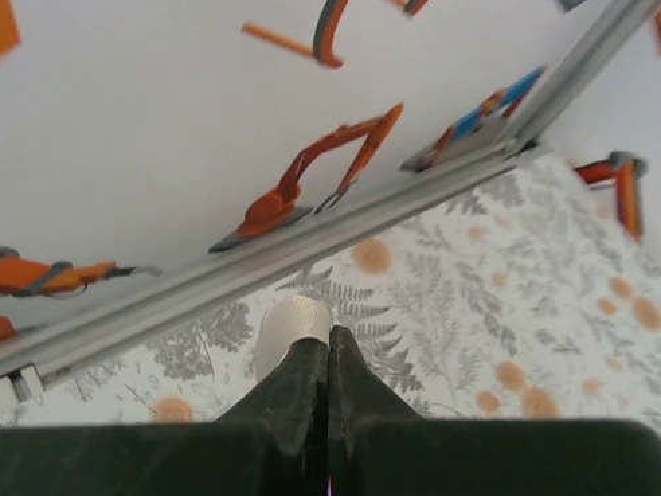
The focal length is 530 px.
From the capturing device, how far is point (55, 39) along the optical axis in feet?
0.80

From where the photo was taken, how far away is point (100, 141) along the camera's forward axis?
1.029ft

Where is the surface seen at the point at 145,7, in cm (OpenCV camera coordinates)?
(-9.0, -11.7, 25.8)

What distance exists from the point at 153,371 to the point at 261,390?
354 mm

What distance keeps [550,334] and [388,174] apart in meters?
0.25

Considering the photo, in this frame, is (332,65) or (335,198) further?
(335,198)

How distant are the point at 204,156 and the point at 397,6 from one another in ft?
0.56

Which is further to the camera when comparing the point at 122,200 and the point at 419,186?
the point at 419,186

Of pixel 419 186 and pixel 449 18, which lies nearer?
pixel 449 18

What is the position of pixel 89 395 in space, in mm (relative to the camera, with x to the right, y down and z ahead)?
(-184, 112, 392)

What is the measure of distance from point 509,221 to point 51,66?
1.621ft

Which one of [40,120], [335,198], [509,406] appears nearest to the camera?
[40,120]

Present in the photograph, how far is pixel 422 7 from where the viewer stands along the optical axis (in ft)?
1.27

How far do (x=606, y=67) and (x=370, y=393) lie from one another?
0.66 m

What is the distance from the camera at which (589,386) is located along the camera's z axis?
1.712ft

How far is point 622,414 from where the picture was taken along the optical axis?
51.6 cm

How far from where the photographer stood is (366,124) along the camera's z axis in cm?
48.6

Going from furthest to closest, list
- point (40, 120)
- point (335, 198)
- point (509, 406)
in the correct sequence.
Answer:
point (335, 198), point (509, 406), point (40, 120)

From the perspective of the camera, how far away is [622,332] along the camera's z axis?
57.0cm

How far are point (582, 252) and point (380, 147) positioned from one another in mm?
275

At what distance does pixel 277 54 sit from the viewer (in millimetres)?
342

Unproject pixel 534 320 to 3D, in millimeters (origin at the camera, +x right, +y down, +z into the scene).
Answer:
(211, 75, 544)

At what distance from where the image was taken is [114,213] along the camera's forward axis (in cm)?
38.0
